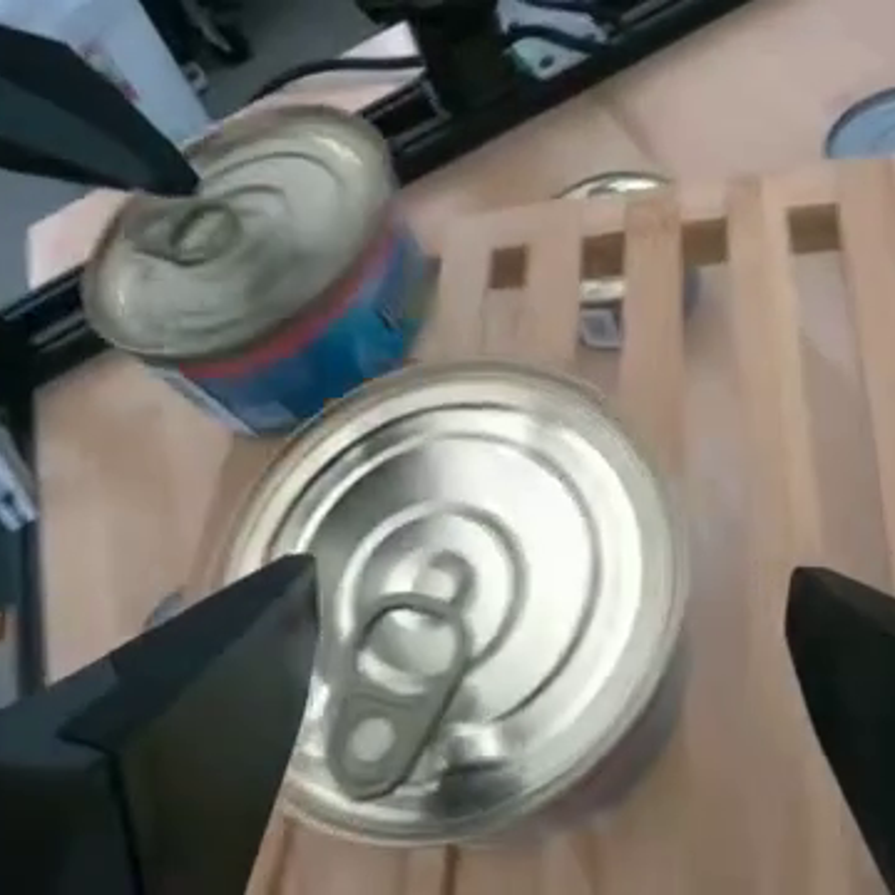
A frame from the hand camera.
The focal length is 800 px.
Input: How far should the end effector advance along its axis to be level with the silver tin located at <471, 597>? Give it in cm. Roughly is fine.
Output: Around 2 cm to go.
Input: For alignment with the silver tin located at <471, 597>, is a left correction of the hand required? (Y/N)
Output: Y
